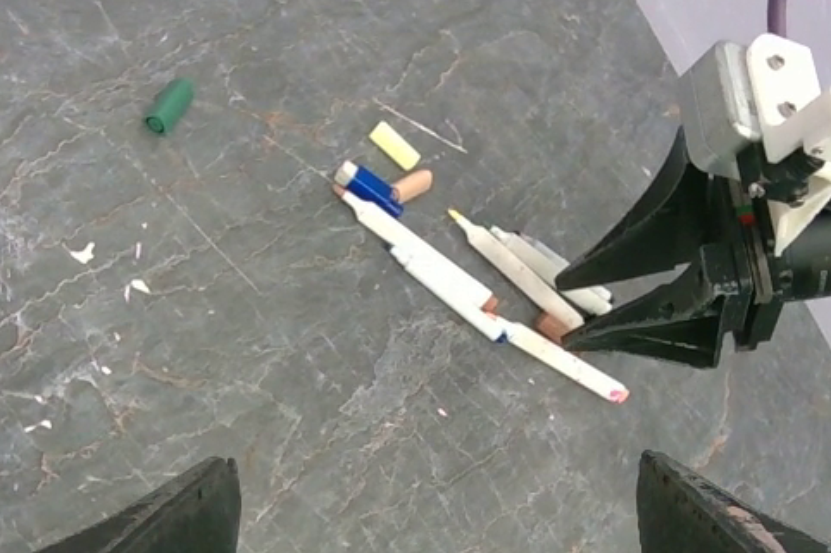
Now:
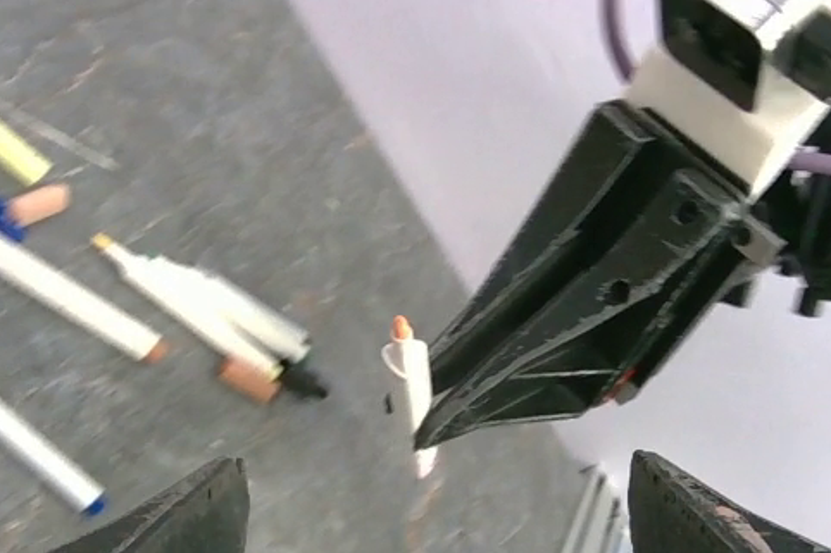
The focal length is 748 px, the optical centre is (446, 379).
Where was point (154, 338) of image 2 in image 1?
[488, 293]
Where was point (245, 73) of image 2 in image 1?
[575, 52]
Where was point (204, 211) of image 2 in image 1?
[532, 184]
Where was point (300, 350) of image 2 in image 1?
[605, 307]
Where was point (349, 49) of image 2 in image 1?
[676, 13]
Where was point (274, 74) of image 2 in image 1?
[602, 50]
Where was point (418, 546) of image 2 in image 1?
hidden
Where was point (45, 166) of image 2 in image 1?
[417, 154]
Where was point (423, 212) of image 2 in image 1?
hidden
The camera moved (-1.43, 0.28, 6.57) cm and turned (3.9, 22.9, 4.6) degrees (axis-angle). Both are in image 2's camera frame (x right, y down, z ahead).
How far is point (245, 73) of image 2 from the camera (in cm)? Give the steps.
Match in image 1: (575, 52)
Lens distortion: small
Without the rotation = (575, 52) rotated by (-3.9, -22.9, -4.6) degrees = (248, 109)
Shift in y = 109 - 73 = 36 px
Pixels from centre = 109 - 379 = -270 px
Depth = (focal length * move down - pixels from centre * move ahead) / shift = (748 * 0.28 - (-270) * 6.57) / 36 = (209.44 - (-1773.9)) / 36 = 1983.34 / 36 = 55.1 cm
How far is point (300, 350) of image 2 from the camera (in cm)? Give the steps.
Match in image 1: (605, 307)
Lens distortion: small
Without the rotation = (605, 307) rotated by (-3.9, -22.9, -4.6) degrees = (298, 359)
Shift in y = 359 - 350 = 9 px, too small to triangulate
Depth ≈ 42.8 cm
